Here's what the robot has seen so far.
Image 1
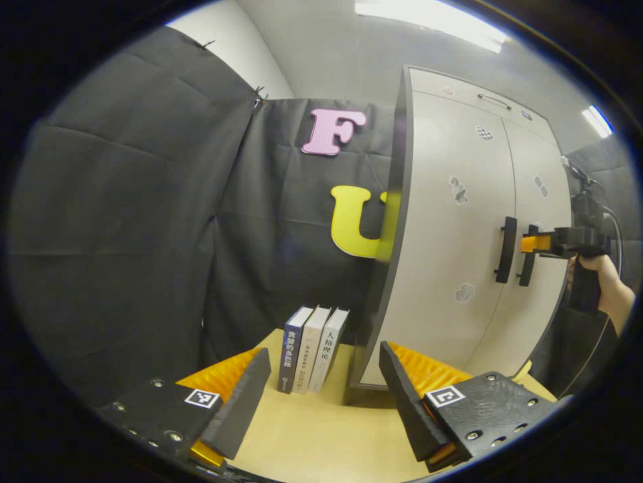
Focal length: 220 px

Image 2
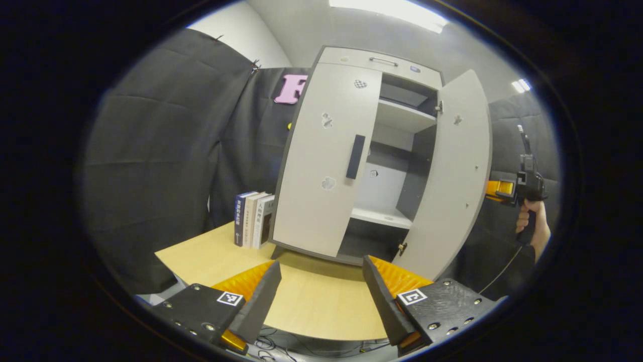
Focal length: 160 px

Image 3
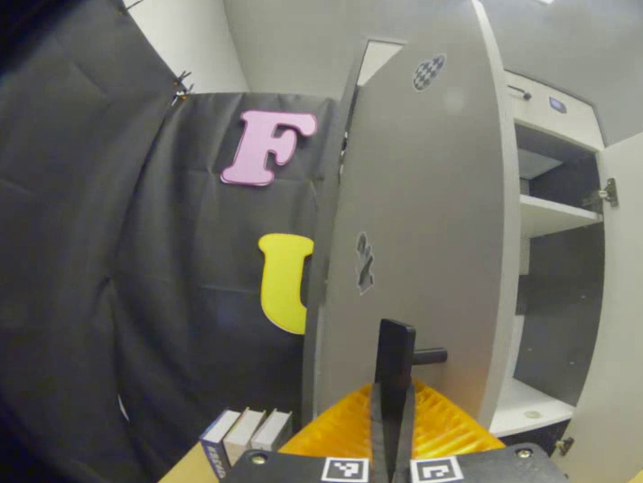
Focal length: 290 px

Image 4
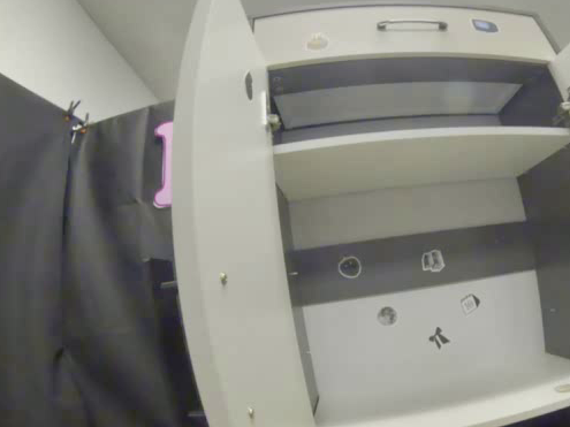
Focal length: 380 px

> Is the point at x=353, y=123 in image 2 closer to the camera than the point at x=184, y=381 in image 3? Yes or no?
Yes
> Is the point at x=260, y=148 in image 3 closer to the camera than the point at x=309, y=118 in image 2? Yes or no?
No
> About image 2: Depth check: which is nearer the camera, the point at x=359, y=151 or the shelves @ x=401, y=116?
point at x=359, y=151
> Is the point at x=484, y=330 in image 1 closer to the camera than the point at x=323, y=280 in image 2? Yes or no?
Yes
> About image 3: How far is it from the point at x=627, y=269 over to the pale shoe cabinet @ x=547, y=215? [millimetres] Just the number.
193
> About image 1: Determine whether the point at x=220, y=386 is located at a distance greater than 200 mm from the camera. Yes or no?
No
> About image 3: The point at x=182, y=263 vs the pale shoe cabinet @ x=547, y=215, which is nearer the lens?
pale shoe cabinet @ x=547, y=215
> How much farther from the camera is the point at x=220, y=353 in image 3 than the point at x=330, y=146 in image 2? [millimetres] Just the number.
257
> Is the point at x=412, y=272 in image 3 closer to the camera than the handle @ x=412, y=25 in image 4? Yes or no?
Yes
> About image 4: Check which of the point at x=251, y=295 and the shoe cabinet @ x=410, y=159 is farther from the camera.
shoe cabinet @ x=410, y=159
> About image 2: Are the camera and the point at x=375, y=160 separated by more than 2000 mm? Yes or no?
No
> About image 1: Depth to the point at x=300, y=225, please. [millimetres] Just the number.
878
